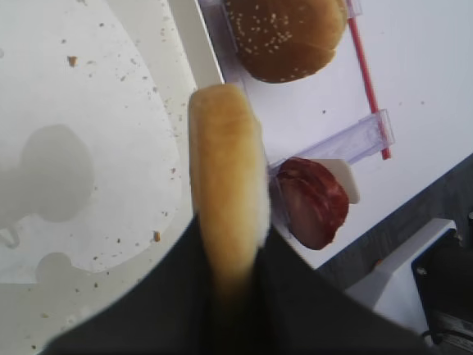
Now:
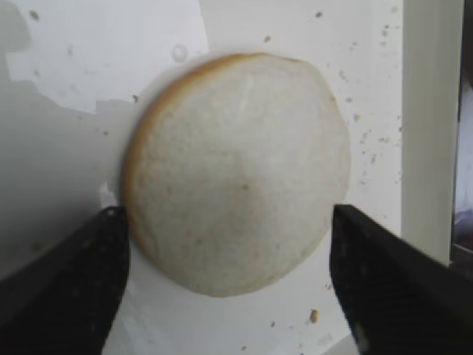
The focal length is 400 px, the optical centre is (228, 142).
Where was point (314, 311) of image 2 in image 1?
[155, 233]
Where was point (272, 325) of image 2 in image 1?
[116, 241]
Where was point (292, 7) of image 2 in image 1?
[79, 20]
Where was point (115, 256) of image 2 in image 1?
on the gripper
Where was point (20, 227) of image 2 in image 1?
out of view
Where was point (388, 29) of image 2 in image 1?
[165, 29]
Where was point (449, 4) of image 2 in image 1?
[194, 7]
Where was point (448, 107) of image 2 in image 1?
[216, 73]
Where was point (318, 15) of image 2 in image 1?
[102, 23]
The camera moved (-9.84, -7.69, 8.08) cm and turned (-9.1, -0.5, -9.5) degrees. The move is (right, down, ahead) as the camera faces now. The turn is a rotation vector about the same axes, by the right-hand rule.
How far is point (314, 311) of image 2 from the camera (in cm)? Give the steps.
Match in image 1: (155, 233)
Lens distortion: small
Corrected for the turn = (155, 233) rotated by (9.1, 0.5, 9.5) degrees = (152, 156)
Disparity in x = 152 - 314 = -162 px
Pixels from centre = 152 - 228 = -76 px
Depth = (focal length * move right - pixels from centre * move ahead) / disparity = (400 * (-9.84) - (-76) * 8.08) / (-162) = (-3936 - (-614.08)) / (-162) = -3321.92 / (-162) = 20.5 cm
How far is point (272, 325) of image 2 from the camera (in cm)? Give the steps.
Match in image 1: (116, 241)
Lens distortion: small
Corrected for the turn = (116, 241) rotated by (9.1, 0.5, 9.5) degrees = (113, 157)
Disparity in y = 157 - 325 = -168 px
Pixels from centre = 157 - 142 = 15 px
Depth = (focal length * move down - pixels from centre * move ahead) / disparity = (400 * (-7.69) - 15 * 8.08) / (-168) = (-3076 - 121.2) / (-168) = -3197.2 / (-168) = 19.0 cm
